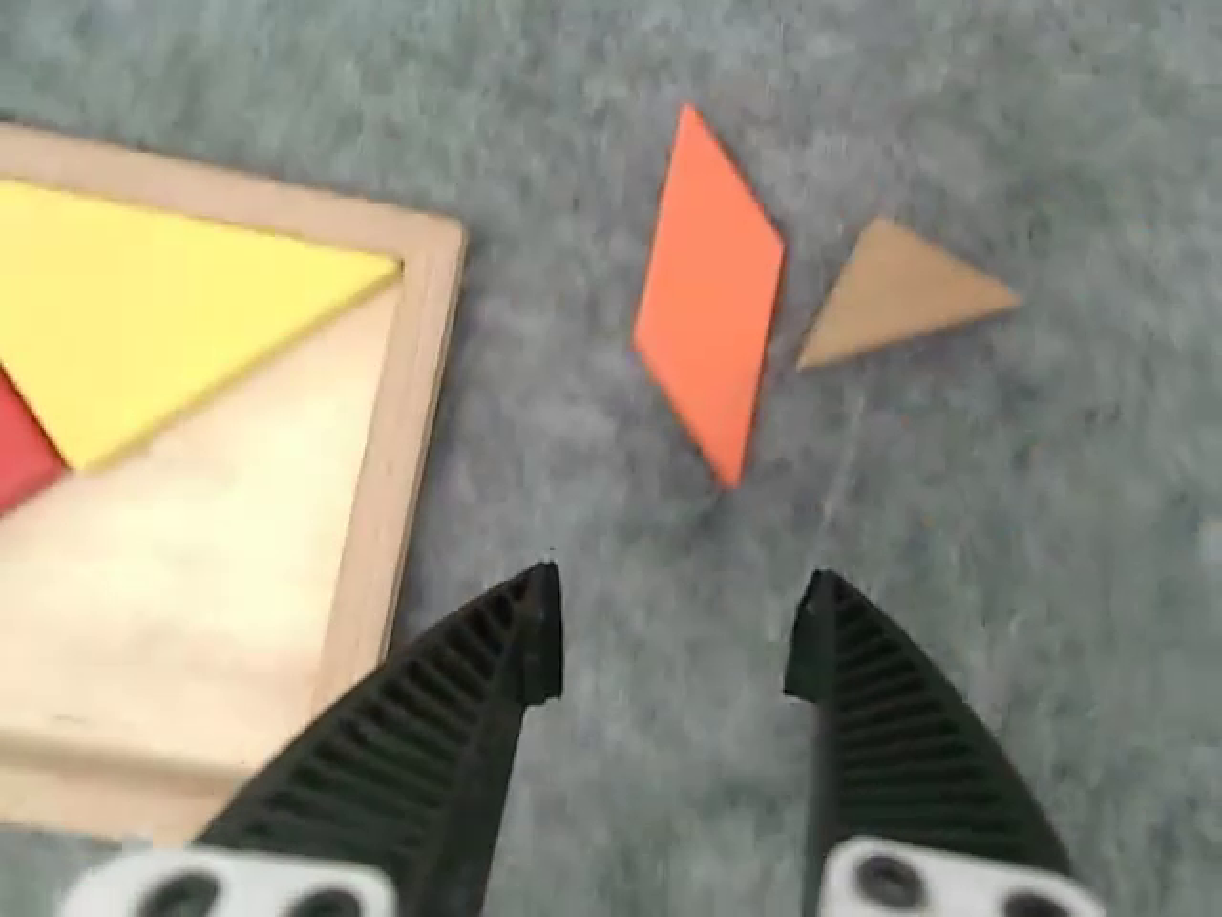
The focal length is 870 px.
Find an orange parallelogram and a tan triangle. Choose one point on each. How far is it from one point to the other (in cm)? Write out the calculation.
Orange parallelogram: pixel (707, 291), depth ≈ 17.2 cm
Tan triangle: pixel (896, 295), depth ≈ 17.9 cm
Gap in the image plane ≈ 4.0 cm
Depth gap = 17.9 - 17.2 = 0.7 cm
Distance = sqrt(gap in the image plane^2 + depth gap^2) = sqrt(4.0^2 + 0.7^2) = 4.1 cm
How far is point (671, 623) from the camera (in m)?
0.175
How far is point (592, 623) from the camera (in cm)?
17.4
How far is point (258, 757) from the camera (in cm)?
16.7
